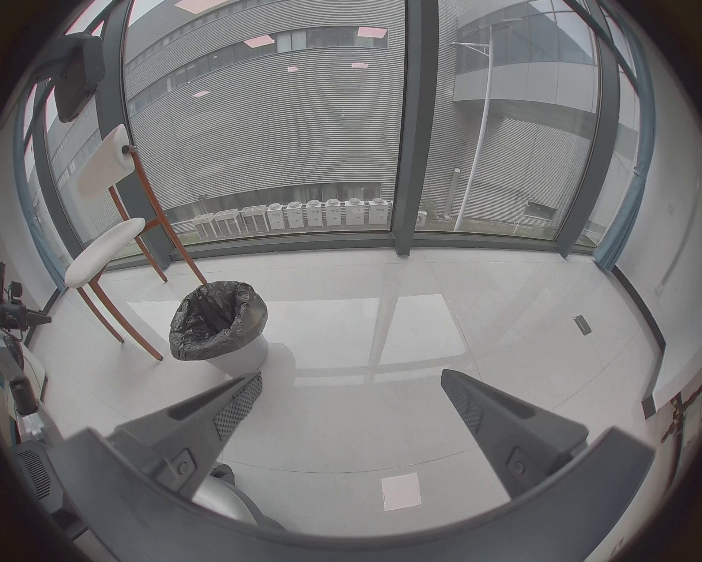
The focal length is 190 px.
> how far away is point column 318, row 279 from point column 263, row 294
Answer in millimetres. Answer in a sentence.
A string stretched from point column 263, row 294 to point column 318, row 279 would measure 253 millimetres.
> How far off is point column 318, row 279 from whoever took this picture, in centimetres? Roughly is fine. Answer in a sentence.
The range from the camera to point column 318, row 279 is 84 centimetres.
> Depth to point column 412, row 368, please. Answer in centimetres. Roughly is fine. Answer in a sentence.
The distance from the camera to point column 412, row 368 is 56 centimetres.
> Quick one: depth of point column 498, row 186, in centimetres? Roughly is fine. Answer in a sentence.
Point column 498, row 186 appears at a camera distance of 85 centimetres.
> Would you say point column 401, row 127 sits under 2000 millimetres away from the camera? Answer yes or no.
Yes.
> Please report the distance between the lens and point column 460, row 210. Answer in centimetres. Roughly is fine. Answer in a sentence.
Point column 460, row 210 sits 96 centimetres from the camera.
